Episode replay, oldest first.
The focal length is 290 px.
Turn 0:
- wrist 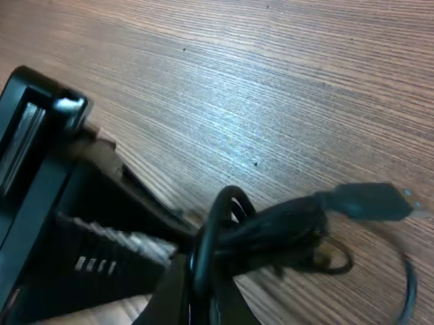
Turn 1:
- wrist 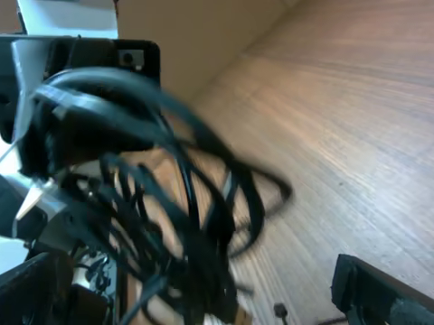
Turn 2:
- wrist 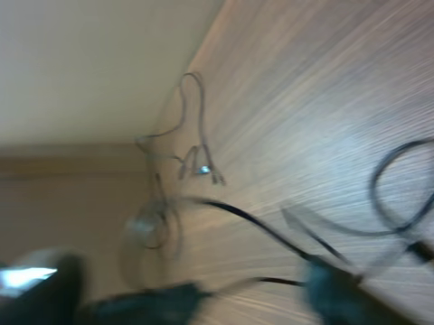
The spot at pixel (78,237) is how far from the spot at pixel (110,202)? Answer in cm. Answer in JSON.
{"estimate_cm": 15.3}
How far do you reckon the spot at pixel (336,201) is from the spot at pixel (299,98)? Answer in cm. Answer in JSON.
{"estimate_cm": 13.6}
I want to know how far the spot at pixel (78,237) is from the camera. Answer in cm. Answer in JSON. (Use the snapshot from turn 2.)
{"estimate_cm": 92.5}
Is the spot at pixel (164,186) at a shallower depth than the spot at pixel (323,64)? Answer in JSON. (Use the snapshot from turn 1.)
{"estimate": false}
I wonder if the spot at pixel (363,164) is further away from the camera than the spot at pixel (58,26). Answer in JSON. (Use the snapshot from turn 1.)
{"estimate": true}
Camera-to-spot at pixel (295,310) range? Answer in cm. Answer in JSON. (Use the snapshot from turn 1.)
{"estimate_cm": 27.8}
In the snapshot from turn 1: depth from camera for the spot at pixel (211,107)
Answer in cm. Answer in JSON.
{"estimate_cm": 71.1}
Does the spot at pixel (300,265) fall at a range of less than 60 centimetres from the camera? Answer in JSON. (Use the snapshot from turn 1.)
{"estimate": true}
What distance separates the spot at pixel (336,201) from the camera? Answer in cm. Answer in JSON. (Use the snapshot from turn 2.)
{"estimate_cm": 33.6}
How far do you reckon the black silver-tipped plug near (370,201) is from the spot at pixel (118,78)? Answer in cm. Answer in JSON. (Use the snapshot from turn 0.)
{"estimate_cm": 27.7}
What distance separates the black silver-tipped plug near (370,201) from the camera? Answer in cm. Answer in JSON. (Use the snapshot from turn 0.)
{"estimate_cm": 18.4}
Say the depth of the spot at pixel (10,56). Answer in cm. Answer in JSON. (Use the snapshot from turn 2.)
{"estimate_cm": 54.5}
